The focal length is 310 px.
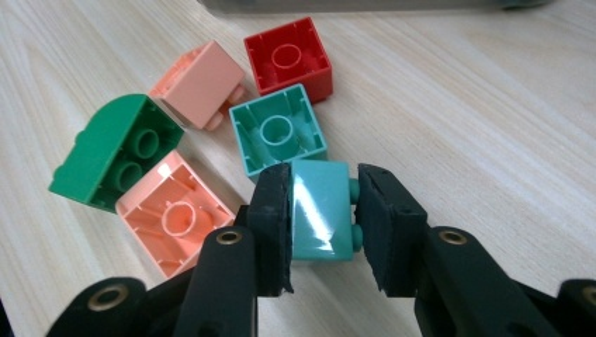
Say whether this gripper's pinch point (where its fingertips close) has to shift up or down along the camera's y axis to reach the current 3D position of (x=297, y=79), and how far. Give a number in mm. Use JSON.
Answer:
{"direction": "up", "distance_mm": 43}

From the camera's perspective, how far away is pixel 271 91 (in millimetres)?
126

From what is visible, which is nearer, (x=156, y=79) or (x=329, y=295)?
(x=329, y=295)

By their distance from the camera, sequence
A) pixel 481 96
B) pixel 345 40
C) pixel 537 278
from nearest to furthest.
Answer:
pixel 537 278 < pixel 481 96 < pixel 345 40

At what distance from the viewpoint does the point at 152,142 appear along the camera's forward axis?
0.451 ft

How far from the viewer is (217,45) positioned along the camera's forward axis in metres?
0.12

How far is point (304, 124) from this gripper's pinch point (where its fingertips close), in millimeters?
30

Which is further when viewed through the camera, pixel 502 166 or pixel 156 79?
pixel 156 79

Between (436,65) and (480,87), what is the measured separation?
0.87 inches

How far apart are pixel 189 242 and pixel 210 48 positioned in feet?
0.25

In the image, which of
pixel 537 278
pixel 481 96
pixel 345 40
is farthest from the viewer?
pixel 345 40

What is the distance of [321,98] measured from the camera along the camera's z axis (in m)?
0.15

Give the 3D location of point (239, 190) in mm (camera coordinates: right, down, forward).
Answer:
(-26, 10, 137)

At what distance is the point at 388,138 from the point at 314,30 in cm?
5.8

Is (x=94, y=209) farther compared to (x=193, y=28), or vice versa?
(x=193, y=28)

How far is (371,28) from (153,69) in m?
0.12

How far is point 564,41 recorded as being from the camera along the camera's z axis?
0.459 ft

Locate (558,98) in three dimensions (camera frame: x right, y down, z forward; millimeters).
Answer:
(113, -30, 131)

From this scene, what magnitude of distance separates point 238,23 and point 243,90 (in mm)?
61

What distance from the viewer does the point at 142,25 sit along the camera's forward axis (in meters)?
0.18

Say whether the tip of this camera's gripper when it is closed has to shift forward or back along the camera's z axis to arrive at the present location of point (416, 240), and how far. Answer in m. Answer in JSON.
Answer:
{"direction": "back", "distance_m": 0.042}

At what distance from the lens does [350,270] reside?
119 mm

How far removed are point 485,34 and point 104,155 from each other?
0.18 m

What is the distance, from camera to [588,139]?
0.12 meters

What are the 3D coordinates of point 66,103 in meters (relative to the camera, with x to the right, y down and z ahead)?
(-0.131, -0.037, 0.172)

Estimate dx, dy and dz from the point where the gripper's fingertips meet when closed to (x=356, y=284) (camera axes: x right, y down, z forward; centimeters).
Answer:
(1.4, 3.8, 0.4)

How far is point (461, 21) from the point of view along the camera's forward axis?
15.2 cm
